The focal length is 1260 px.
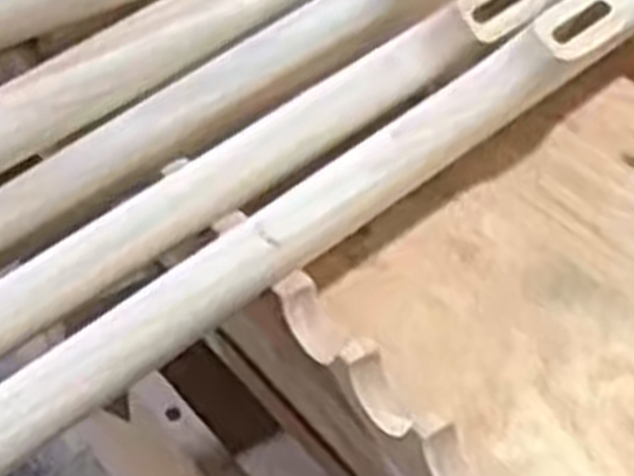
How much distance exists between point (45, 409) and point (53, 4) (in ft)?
0.80

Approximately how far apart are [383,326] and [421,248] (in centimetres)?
5.9

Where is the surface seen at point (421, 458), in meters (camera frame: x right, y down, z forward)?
(0.044, 0.093, 0.542)

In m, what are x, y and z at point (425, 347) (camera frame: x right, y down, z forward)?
(0.053, 0.054, 0.633)

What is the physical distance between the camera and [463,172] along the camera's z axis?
724 mm

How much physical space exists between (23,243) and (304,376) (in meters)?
0.15

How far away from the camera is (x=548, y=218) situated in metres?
0.70

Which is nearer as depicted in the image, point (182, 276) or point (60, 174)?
point (182, 276)

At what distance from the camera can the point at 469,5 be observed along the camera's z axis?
0.69 m

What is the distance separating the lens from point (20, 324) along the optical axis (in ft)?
1.88

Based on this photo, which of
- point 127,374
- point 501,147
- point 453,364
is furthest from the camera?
point 501,147

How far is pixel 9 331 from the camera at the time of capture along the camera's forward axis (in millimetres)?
572

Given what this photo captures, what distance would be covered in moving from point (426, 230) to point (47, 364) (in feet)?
0.79

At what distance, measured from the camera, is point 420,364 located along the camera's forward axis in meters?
0.62

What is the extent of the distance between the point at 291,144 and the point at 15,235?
0.15 metres

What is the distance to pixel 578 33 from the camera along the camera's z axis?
688 mm

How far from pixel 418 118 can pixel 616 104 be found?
0.18 m

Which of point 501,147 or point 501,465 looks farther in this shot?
point 501,147

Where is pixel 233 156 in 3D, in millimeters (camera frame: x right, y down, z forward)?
(-42, -41, 635)

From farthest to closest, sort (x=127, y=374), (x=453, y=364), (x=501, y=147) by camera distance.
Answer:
(x=501, y=147)
(x=453, y=364)
(x=127, y=374)

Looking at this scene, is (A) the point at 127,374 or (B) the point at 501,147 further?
(B) the point at 501,147

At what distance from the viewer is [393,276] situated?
67.0 centimetres

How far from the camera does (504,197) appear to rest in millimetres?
713
